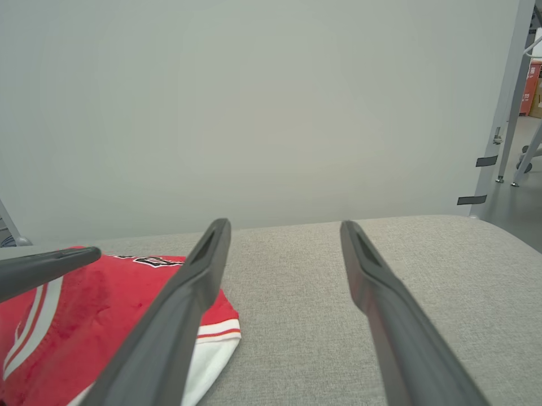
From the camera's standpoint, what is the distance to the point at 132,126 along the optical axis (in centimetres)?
58.6

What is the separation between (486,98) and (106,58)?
2.445ft

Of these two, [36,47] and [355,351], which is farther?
[36,47]

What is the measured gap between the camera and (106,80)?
1.795 feet

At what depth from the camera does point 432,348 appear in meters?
0.058

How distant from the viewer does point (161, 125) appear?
0.582 metres

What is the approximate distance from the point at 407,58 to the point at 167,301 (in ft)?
1.933

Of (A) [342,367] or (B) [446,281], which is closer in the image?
(A) [342,367]

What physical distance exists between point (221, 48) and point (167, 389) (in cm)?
56.4

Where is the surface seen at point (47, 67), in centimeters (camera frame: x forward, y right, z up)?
(54.1, -44.9, 27.3)

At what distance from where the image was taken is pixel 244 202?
2.134ft

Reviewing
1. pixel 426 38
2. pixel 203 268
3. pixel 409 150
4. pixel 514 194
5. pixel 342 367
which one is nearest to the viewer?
pixel 203 268

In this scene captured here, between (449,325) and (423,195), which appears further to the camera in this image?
(423,195)

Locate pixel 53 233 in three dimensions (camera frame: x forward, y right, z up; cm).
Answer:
(73.1, -57.8, -8.2)

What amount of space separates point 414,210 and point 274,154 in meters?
0.352

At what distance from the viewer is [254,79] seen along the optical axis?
53.2cm

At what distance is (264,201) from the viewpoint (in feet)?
2.120

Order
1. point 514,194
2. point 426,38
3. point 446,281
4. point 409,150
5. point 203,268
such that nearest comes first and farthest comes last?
point 203,268
point 446,281
point 426,38
point 409,150
point 514,194

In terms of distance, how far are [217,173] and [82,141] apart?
306mm

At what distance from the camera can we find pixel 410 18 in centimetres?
47.1

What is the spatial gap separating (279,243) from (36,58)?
0.606 meters

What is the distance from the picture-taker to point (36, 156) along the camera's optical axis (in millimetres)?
632

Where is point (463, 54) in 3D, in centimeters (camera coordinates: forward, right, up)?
(49.0, 35.6, 27.3)
